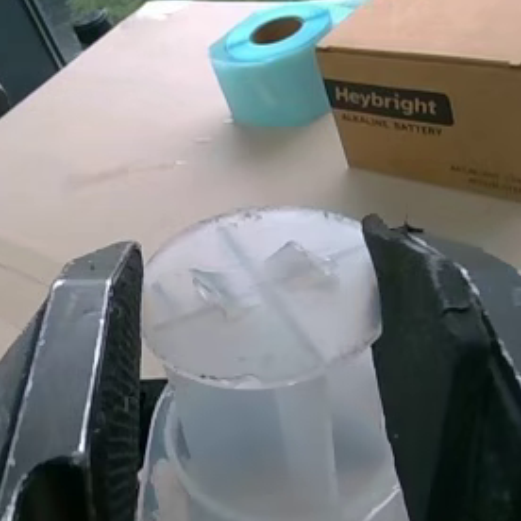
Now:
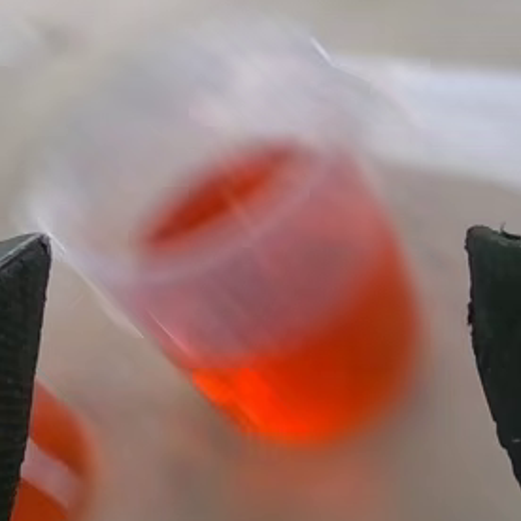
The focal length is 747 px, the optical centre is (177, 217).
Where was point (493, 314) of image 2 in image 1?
on the gripper
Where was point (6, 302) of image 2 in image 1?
on the gripper
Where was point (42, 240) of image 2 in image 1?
on the gripper
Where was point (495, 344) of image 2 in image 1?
on the gripper
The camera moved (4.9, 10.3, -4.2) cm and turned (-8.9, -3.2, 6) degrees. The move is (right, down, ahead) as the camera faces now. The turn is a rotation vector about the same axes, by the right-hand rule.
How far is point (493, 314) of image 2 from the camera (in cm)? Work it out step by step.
Match in image 1: it moves with the camera, so can't triangulate
Estimated depth ≈ 9.5 cm
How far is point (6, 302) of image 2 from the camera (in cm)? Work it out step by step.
Match in image 1: it moves with the camera, so can't triangulate
Estimated depth ≈ 8.5 cm
